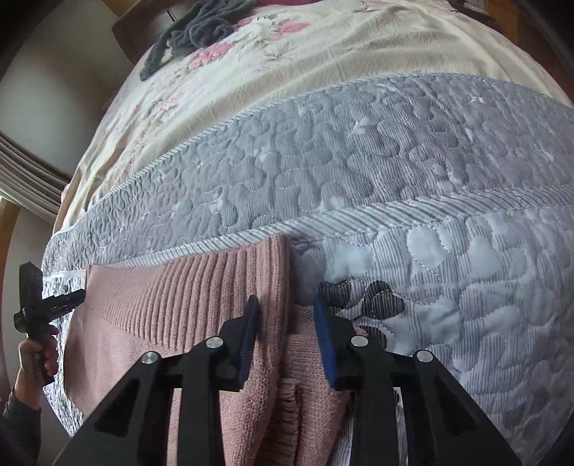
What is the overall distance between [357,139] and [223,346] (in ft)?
0.51

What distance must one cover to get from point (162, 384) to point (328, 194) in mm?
136

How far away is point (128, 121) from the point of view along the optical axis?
0.45 m

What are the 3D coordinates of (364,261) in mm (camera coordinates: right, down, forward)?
(43, 9, 116)

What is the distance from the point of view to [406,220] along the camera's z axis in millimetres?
110

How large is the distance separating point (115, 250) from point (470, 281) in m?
0.43

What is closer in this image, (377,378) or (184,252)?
(377,378)

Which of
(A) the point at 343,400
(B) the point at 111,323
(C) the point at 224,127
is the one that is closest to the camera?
(A) the point at 343,400

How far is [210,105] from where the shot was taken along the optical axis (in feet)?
0.81

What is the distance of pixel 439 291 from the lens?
0.297ft

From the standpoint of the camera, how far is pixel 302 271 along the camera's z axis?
13.2cm

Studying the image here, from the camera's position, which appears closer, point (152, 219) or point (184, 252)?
point (184, 252)

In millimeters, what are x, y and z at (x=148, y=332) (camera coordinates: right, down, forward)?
(-108, 69, 138)

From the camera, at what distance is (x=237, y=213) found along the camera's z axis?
17.2 cm

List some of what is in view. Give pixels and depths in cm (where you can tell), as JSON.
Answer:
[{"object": "dark grey garment", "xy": [193, 32]}, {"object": "cream floral bedcover", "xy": [287, 53]}, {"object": "grey quilt", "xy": [358, 153], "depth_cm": 14.0}]

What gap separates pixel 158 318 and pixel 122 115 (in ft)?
2.72

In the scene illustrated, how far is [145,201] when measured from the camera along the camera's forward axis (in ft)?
0.91

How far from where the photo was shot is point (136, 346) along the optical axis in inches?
5.50
